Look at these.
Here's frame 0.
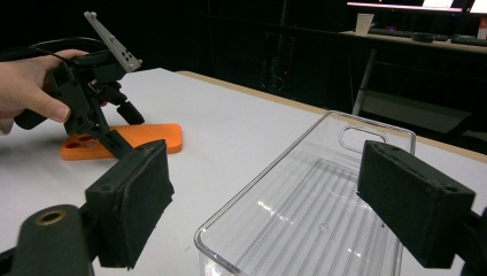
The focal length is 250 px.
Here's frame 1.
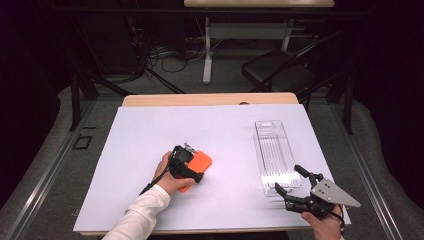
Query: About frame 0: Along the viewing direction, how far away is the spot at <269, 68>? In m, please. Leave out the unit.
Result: 2.05
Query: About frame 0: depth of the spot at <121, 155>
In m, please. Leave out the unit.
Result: 0.31
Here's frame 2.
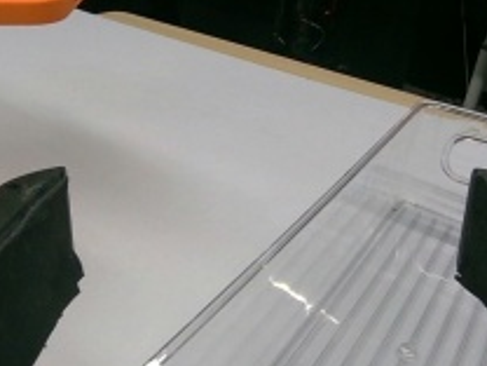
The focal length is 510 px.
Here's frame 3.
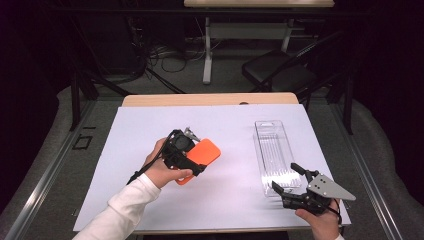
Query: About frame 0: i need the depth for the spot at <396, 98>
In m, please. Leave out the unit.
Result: 1.58
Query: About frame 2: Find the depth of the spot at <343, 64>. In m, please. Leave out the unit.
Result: 2.13
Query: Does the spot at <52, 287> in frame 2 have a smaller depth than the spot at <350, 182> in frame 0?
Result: Yes.
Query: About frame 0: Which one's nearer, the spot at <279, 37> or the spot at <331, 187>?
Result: spot at <331, 187>
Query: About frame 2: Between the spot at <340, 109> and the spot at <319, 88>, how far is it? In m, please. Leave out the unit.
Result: 0.05
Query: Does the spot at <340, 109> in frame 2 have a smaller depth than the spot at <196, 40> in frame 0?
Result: Yes.
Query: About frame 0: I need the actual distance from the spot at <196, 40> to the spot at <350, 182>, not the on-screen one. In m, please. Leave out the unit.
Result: 1.48
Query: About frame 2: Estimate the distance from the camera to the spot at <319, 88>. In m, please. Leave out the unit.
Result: 0.52
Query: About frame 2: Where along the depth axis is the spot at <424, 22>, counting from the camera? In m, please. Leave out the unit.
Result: 1.85
